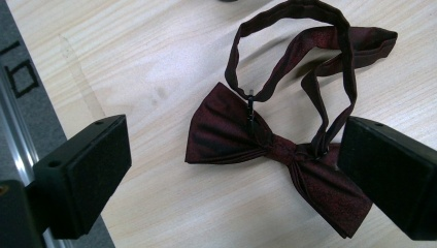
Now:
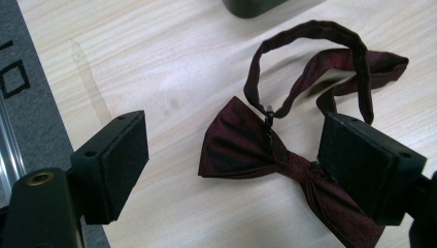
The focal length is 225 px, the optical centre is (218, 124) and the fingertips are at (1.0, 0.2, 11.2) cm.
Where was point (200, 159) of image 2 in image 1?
[186, 146]
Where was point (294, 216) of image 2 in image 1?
[283, 199]
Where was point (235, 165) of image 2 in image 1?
[220, 151]
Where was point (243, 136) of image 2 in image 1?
[228, 122]
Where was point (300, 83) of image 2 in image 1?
[282, 65]
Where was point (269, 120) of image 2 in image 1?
[249, 104]
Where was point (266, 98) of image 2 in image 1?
[251, 82]
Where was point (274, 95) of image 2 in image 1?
[260, 79]
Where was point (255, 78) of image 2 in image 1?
[234, 63]
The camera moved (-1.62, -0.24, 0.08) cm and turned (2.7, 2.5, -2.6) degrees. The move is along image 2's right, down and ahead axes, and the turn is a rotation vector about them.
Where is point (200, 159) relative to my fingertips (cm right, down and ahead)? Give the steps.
In image 1: (186, 146)
Lens distortion: small
With the camera's turn undone = (186, 146) rotated by (-2.7, -2.5, 2.6) degrees = (174, 155)
Parallax in x = 174 - 200 = -26 px
Pixels from centre = 174 - 218 = -44 px
Depth = (focal length * move right - pixels from centre * move ahead) / parallax = (225 * (-1.62) - (-44) * 0.08) / (-26) = (-364.5 - (-3.52)) / (-26) = -360.98 / (-26) = 13.9 cm
Right of the camera = (x - centre x) * depth / focal length = (200 - 218) * 13.9 / 225 = -1.1 cm
Down from the camera = (y - centre y) * depth / focal length = (159 - 124) * 13.9 / 225 = 2.2 cm
From the fingertips = (right, down, depth) - fingertips = (-1.1, 2.2, 13.9) - (1.0, 0.2, 11.2) = (-2.1, 2.0, 2.7) cm
Would closing now pinch that exact spot? no
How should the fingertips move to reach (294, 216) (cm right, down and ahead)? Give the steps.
In image 1: (283, 199)
Lens distortion: small
With the camera's turn undone = (283, 199) rotated by (-2.7, -2.5, 2.6) degrees = (270, 213)
Parallax in x = 270 - 294 = -24 px
Pixels from centre = 270 - 218 = 52 px
Depth = (focal length * move right - pixels from centre * move ahead) / parallax = (225 * (-1.62) - 52 * 0.08) / (-24) = (-364.5 - 4.16) / (-24) = -368.66 / (-24) = 15.4 cm
Right of the camera = (x - centre x) * depth / focal length = (294 - 218) * 15.4 / 225 = 5.2 cm
Down from the camera = (y - centre y) * depth / focal length = (216 - 124) * 15.4 / 225 = 6.3 cm
From the fingertips = (right, down, depth) - fingertips = (5.2, 6.3, 15.4) - (1.0, 0.2, 11.2) = (4.2, 6.1, 4.2) cm
Would closing now pinch that exact spot? no
